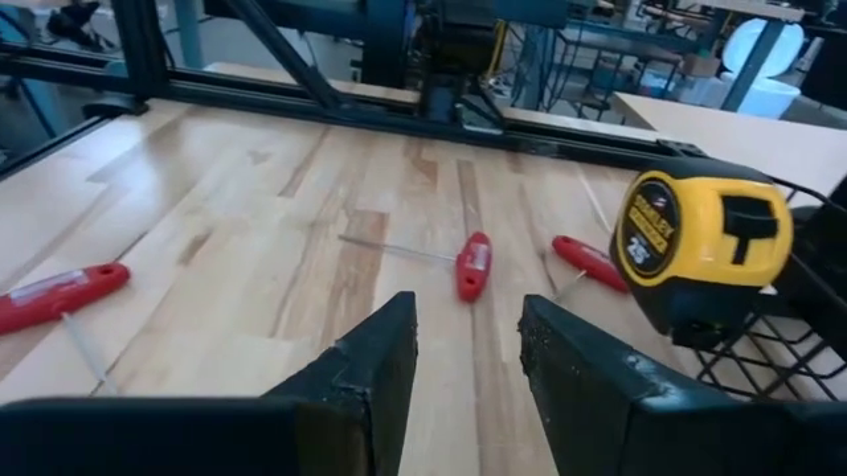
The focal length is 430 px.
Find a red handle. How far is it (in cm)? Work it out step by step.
Pixel: (62, 292)
Opposite edges: (55, 275), (67, 312)
Span in the image = sqrt((67 - 55)^2 + (312 - 275)^2) = 39 px
Real span ≈ 2.4 cm
Depth = focal length * real span / span in the image = 430 * 2.4 / 39 = 26.5 cm
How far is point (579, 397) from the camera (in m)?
0.07
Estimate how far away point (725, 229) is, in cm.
19.3
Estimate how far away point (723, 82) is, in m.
2.70
